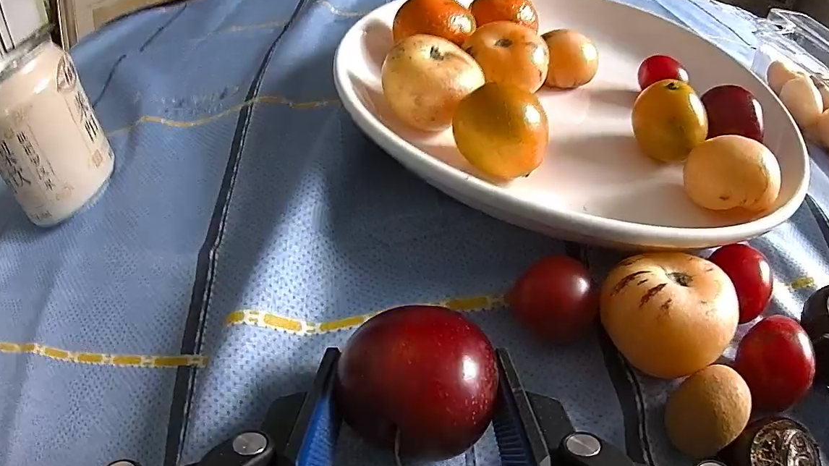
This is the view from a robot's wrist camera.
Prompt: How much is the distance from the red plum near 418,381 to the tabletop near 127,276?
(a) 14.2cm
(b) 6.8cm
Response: a

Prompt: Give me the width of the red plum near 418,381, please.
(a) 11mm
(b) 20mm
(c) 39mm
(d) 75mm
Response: c

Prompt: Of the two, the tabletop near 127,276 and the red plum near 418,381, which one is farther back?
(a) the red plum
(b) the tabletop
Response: b

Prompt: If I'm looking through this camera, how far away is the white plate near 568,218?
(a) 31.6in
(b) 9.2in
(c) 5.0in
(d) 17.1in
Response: c

